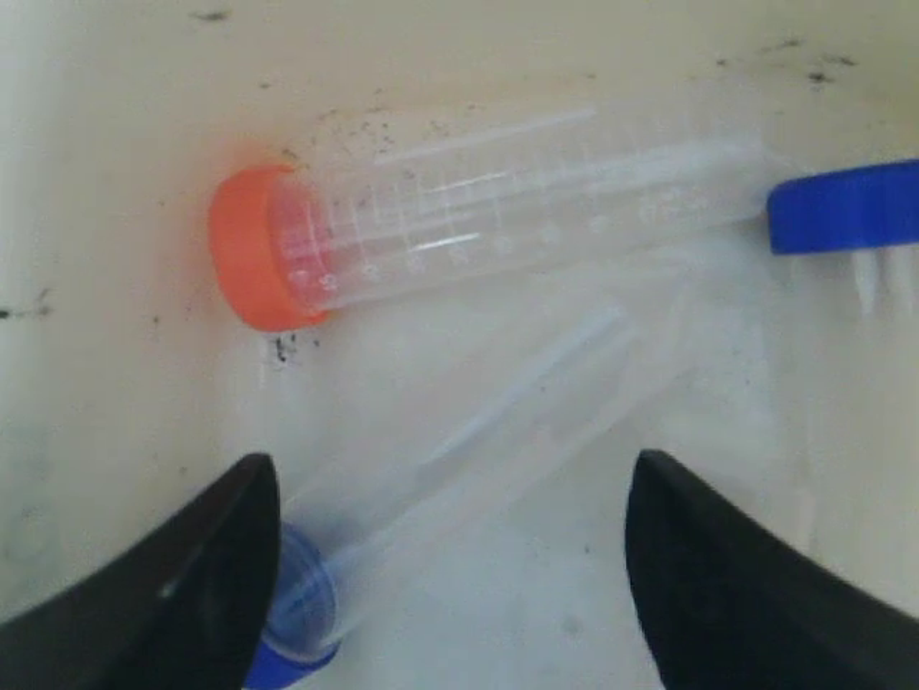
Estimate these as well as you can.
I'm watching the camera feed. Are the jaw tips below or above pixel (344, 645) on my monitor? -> Above
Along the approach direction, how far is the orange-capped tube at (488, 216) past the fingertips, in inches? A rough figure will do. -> Approximately 2 in
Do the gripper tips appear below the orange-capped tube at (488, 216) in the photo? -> Yes
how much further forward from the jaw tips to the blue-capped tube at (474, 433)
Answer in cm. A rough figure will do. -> Approximately 4 cm
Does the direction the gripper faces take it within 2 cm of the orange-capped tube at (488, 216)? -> No
